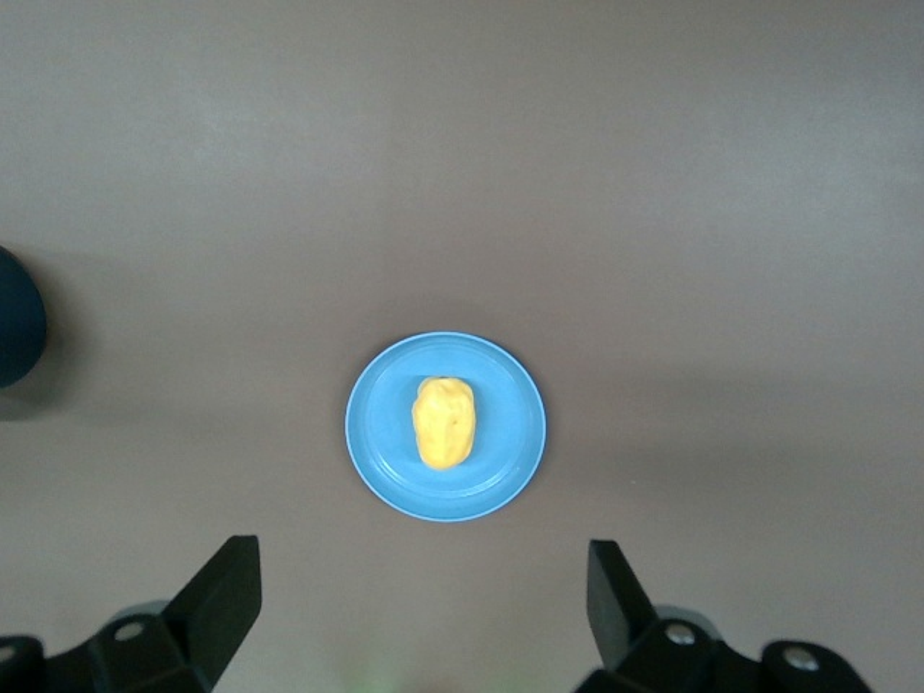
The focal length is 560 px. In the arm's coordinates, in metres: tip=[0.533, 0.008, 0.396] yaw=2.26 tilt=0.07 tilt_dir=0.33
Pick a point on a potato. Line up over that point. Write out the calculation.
Potato: at (443, 423)
Spot straight below the gripper: (460, 336)
Error right in the picture ≈ -0.016 m
Error up in the picture ≈ -0.074 m
Picture right, in the arm's axes = (cos(yaw), sin(yaw)) = (cos(2.26), sin(2.26)) = (-0.636, 0.772)
Picture up, in the arm's axes = (-sin(yaw), cos(yaw)) = (-0.772, -0.636)
Move = error right × picture right + error up × picture up = -0.016 × (-0.636, 0.772) + (-0.074) × (-0.772, -0.636) = (0.067, 0.035) m
New position = tip + move = (0.533, 0.008) + (0.067, 0.035) = (0.600, 0.043) m
Distance to move = √(0.067² + 0.035²) = 0.076 m
Lined up before the move (within 0.02 m)? 0.076 ≥ 0.02, so no
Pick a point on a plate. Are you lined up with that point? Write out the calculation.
Plate: at (373, 433)
Spot straight below the gripper: (460, 336)
Error right in the picture ≈ -0.090 m
Error up in the picture ≈ -0.100 m
Picture right, in the arm's axes = (cos(yaw), sin(yaw)) = (cos(2.26), sin(2.26)) = (-0.636, 0.772)
Picture up, in the arm's axes = (-sin(yaw), cos(yaw)) = (-0.772, -0.636)
Move = error right × picture right + error up × picture up = -0.090 × (-0.636, 0.772) + (-0.100) × (-0.772, -0.636) = (0.134, -0.006) m
New position = tip + move = (0.533, 0.008) + (0.134, -0.006) = (0.667, 0.002) m
Distance to move = √(0.134² + (-0.006)²) = 0.134 m
Lined up (within 0.02 m)? 0.134 ≥ 0.02, so no
